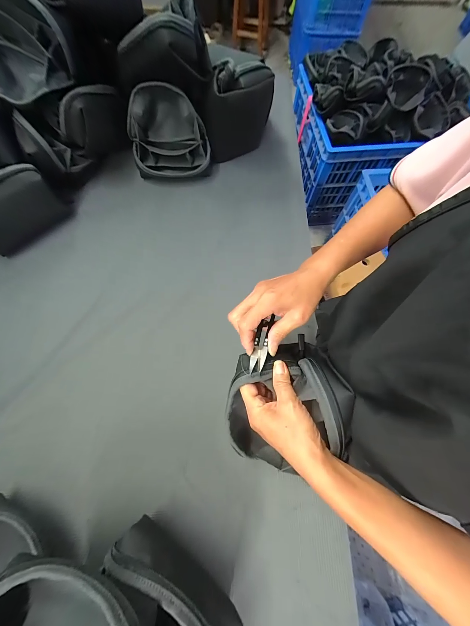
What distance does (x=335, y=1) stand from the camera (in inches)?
51.59

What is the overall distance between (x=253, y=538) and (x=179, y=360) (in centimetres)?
33.6

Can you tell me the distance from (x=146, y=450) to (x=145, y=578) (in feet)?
0.745

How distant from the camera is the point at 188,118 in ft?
1.626

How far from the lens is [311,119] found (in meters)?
1.154

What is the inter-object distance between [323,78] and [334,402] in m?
1.392

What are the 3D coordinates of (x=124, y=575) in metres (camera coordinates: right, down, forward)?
(-0.114, 0.270, 0.242)

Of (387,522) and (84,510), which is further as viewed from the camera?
(84,510)

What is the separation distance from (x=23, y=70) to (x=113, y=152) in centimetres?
18.1

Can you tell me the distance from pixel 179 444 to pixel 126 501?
4.65 inches

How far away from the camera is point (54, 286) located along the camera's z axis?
0.555m

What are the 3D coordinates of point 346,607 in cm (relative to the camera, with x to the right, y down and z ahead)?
(14.9, 39.4, 31.5)

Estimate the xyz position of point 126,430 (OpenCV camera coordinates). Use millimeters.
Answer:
(-211, 230, 458)

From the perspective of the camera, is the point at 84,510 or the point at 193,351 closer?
the point at 84,510

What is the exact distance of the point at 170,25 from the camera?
0.380m

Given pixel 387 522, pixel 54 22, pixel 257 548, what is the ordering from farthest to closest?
pixel 54 22, pixel 257 548, pixel 387 522

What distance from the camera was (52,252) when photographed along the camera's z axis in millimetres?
554

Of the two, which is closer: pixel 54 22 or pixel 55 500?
pixel 55 500

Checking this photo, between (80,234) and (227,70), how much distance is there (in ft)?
1.595

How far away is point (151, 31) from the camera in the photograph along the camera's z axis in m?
0.381

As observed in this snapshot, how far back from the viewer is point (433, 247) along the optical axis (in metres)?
0.193

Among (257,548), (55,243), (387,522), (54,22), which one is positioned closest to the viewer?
(387,522)

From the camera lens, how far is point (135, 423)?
471mm
